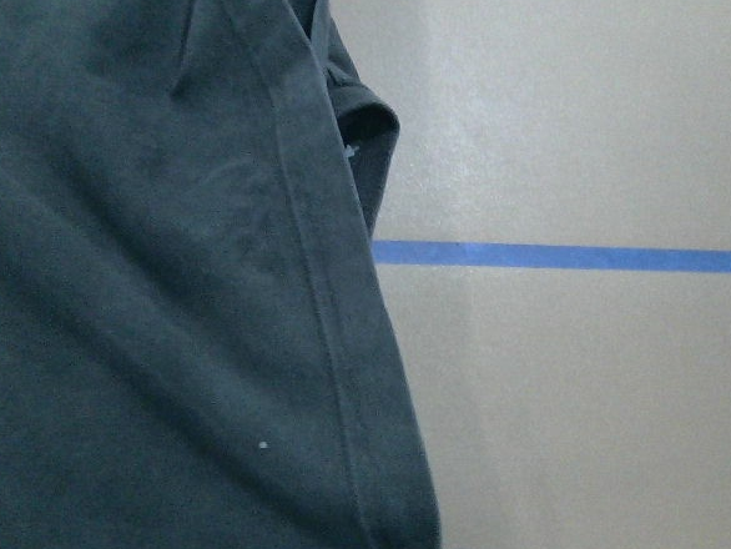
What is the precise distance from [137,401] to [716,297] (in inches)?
8.72

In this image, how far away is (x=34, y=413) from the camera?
0.169m

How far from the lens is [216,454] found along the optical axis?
0.169 m

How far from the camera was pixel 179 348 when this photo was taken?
17.5cm

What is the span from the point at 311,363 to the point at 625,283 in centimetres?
13.5

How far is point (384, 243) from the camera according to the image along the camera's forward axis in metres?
0.227

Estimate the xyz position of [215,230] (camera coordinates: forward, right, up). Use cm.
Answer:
(18.6, -4.9, 1.4)

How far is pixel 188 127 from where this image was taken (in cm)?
19.9

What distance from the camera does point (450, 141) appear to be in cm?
25.0

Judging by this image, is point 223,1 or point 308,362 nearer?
point 308,362

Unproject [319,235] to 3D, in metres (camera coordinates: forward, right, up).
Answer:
(0.189, -0.015, 0.013)

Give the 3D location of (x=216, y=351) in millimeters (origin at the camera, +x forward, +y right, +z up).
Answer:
(177, -46, -24)

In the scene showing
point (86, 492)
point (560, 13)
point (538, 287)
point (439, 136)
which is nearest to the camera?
point (86, 492)

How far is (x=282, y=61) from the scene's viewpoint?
8.01 inches

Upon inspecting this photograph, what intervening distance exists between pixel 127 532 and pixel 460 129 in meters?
0.197

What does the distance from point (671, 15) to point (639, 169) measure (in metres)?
0.102

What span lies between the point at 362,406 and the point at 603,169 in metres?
0.157

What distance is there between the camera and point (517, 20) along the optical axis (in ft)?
0.926

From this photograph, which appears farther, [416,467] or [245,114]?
[245,114]

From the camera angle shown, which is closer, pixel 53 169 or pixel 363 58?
pixel 53 169

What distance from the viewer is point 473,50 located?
271 mm

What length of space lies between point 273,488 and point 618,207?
180 millimetres

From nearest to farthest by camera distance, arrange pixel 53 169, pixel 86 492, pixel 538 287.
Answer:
pixel 86 492, pixel 53 169, pixel 538 287
